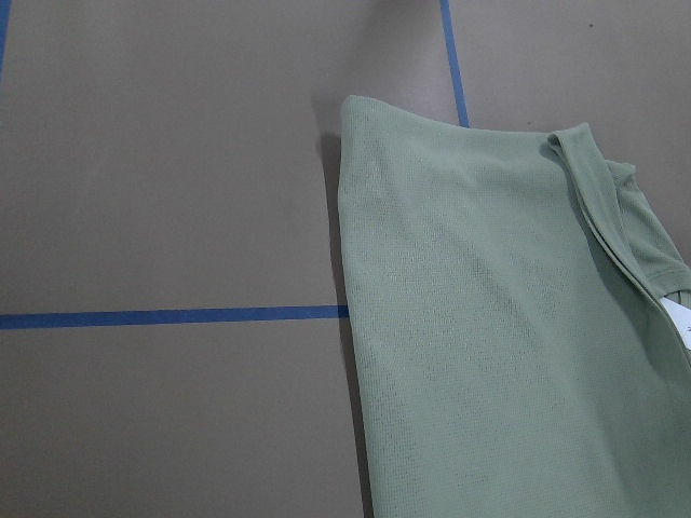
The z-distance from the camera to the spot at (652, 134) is 547 mm.
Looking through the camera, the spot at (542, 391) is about 415 mm away.
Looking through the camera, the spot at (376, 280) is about 404 mm away.
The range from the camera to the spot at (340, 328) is 391 mm.
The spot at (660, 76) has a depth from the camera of 579 mm.
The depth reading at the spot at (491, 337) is 418 mm.
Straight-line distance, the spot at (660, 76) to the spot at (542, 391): 414 mm.
